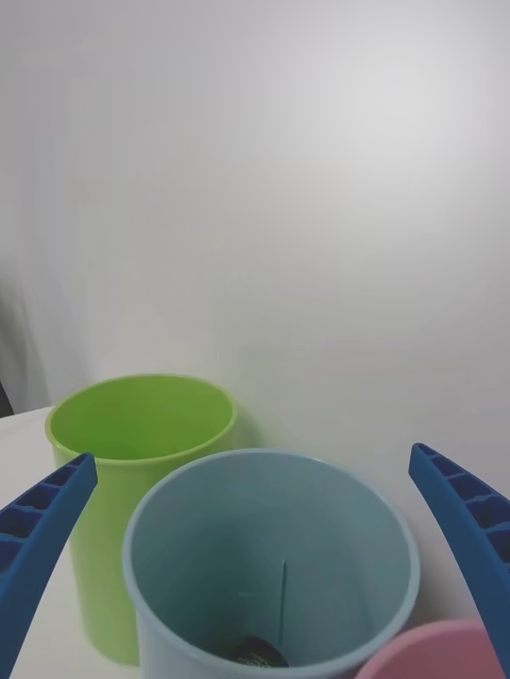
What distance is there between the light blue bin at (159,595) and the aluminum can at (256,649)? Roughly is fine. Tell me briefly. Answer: Looks like 13 cm.
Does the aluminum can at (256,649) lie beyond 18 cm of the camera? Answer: Yes.
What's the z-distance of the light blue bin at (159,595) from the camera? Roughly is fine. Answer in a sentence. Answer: Its depth is about 29 cm.
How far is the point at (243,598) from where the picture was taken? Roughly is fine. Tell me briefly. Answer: Estimated at 35 cm.
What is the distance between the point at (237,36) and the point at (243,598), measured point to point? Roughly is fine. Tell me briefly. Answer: Estimated: 47 cm.
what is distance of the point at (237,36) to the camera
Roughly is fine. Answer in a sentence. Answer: The camera is 34 cm from the point at (237,36).
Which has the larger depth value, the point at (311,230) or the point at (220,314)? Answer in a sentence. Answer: The more distant is the point at (220,314).
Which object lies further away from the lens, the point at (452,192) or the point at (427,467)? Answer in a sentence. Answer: My answer is the point at (452,192).
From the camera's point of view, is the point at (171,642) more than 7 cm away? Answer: Yes.
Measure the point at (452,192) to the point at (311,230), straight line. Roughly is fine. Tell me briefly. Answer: Somewhere around 11 cm.
